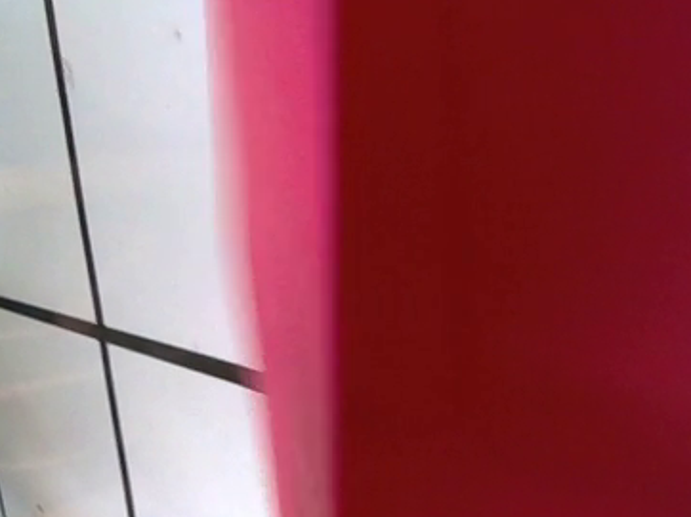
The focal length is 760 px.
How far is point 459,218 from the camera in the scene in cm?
9.1

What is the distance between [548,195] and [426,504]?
4.5cm

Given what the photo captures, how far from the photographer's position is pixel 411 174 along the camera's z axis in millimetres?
94

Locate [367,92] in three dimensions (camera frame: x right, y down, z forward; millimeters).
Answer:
(3, -20, 96)

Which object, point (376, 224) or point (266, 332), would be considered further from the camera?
point (266, 332)

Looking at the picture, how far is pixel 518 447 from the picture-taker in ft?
0.30

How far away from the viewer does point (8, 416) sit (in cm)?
22.6

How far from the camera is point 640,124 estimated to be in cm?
7.5

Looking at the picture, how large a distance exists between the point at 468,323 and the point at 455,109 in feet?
0.08

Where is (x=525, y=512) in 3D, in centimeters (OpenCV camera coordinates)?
(2.2, 3.1, 9.1)

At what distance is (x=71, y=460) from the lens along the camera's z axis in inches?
7.70

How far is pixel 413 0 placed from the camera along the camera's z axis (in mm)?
90

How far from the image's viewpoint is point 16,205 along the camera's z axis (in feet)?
0.62

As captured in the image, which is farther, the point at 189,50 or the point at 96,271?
the point at 96,271

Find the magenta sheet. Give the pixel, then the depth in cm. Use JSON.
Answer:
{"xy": [615, 247], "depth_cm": 7.9}

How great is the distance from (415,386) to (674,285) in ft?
0.12

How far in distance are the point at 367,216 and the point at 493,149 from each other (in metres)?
0.02

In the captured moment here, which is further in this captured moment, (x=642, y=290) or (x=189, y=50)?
(x=189, y=50)
